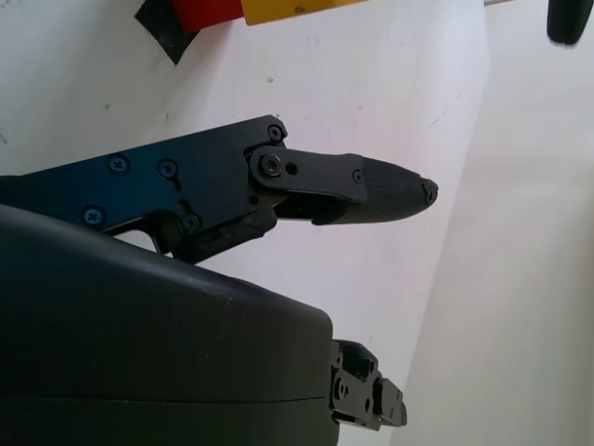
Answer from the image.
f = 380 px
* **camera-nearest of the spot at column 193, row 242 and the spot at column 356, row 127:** The spot at column 193, row 242
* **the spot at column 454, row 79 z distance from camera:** 591 mm
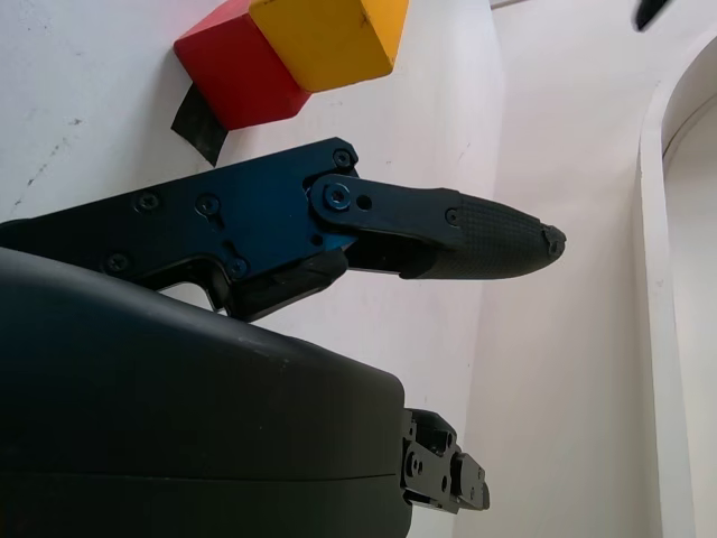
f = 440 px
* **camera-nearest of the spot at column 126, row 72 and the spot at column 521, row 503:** The spot at column 126, row 72
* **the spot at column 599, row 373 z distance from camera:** 663 mm
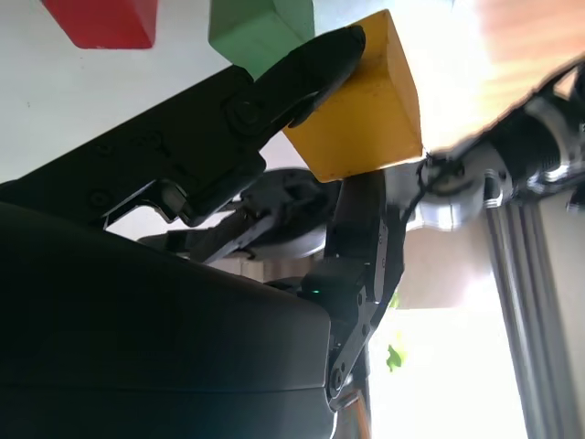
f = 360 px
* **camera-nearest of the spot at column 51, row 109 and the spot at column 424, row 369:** The spot at column 51, row 109
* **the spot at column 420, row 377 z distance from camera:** 1544 mm
